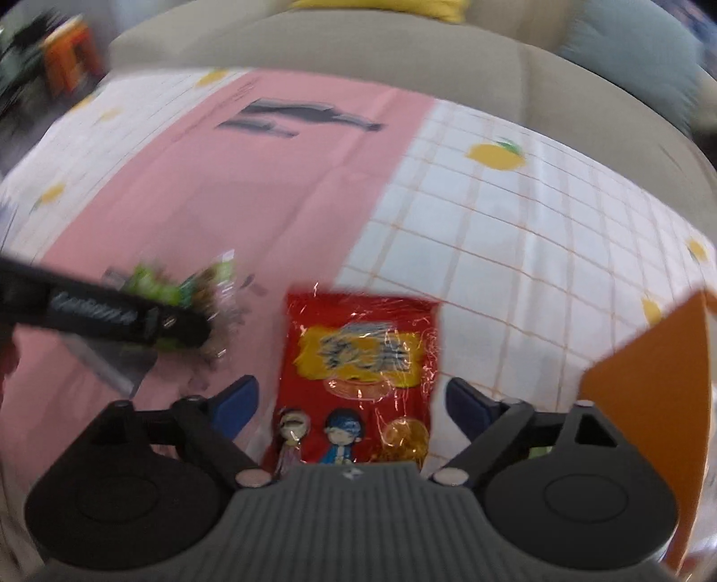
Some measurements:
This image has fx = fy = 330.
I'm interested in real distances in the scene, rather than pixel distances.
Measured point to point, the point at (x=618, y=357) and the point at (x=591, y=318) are 6.5 centimeters apart.
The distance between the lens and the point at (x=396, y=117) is 32.8 centimeters.
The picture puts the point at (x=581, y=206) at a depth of 27.4 centimeters.
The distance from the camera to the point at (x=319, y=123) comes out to 31.6 centimeters.
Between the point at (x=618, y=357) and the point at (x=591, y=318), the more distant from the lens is the point at (x=591, y=318).
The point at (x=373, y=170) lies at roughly 27.7 centimeters from the camera.
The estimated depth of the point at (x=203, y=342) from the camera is 15.9 centimeters.
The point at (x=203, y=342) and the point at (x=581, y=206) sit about 35.0 centimeters from each other.
